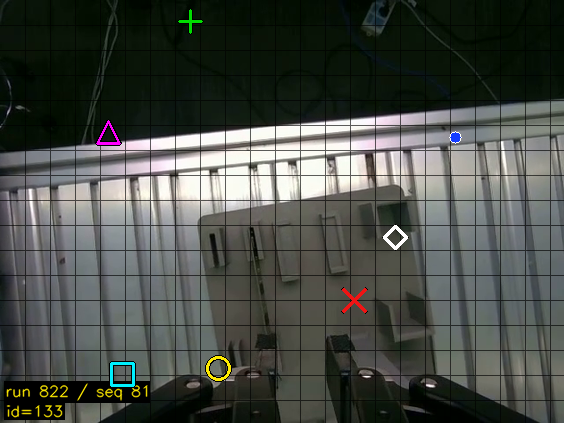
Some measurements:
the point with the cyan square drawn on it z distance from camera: 342 mm
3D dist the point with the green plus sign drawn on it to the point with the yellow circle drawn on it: 1217 mm
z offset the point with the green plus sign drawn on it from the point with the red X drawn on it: 853 mm
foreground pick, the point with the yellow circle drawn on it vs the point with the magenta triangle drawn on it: the point with the yellow circle drawn on it
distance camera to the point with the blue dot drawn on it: 362 mm
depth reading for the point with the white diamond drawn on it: 350 mm
